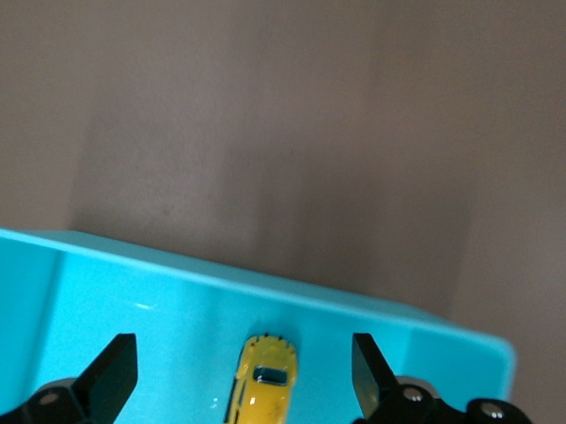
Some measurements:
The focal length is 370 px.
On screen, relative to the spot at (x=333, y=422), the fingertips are higher.
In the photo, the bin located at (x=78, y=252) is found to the left of the gripper.
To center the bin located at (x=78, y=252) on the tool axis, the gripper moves 0.09 m left and 0.03 m up.
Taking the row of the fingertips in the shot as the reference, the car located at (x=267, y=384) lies below it.
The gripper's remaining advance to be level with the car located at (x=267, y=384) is 0.08 m.
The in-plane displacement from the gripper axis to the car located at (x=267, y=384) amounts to 0.01 m right and 0.07 m down.
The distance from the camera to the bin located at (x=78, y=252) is 0.19 m.
